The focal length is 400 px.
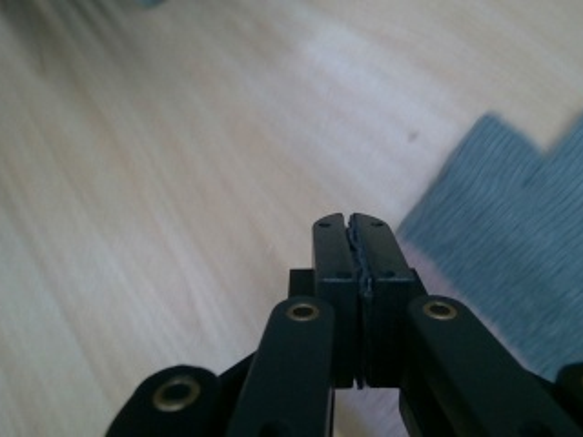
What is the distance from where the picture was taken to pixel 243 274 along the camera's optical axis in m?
0.144

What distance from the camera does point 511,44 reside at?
16.1 cm

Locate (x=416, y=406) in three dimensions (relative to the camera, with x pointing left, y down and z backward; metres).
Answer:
(-0.021, 0.031, -0.064)

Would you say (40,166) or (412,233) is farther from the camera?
(40,166)

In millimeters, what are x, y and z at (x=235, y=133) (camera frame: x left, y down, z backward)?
(22, -34, -162)

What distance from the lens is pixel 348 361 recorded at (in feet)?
0.234

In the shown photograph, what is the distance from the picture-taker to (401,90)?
160 millimetres

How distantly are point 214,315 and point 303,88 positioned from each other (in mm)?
97

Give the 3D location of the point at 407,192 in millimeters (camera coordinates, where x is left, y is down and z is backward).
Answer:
(-43, -10, -146)

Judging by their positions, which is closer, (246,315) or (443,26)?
(246,315)

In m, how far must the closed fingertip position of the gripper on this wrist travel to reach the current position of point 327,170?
0.048

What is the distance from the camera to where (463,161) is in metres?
0.142

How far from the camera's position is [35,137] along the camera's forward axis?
172 mm

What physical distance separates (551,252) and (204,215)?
0.126 metres

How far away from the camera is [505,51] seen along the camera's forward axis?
0.525 feet

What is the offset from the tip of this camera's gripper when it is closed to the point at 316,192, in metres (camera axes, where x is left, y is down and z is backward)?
(0.006, -0.016, -0.039)

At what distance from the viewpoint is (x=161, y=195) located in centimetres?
15.7

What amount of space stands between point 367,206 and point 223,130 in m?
0.066

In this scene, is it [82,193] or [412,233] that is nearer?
[412,233]

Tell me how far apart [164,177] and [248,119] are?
0.134ft

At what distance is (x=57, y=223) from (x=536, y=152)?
0.186 meters

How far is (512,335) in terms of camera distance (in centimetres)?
12.9

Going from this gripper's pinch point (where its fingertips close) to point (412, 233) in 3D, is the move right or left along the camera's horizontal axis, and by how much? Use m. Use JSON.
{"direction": "right", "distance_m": 0.028}

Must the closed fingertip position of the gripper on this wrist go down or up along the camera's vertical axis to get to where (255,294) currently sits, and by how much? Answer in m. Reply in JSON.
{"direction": "down", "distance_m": 0.020}

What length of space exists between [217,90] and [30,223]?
0.091m
